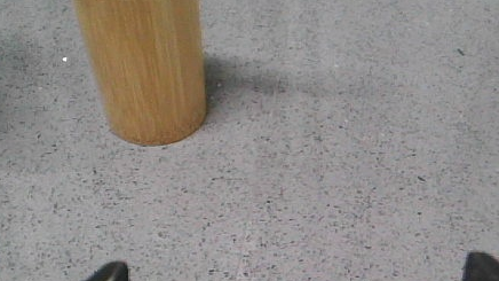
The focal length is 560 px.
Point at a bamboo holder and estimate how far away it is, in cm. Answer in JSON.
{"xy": [142, 34], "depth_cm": 35.9}
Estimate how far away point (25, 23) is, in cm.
53.6
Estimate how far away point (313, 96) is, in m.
0.486
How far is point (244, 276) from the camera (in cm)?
35.9
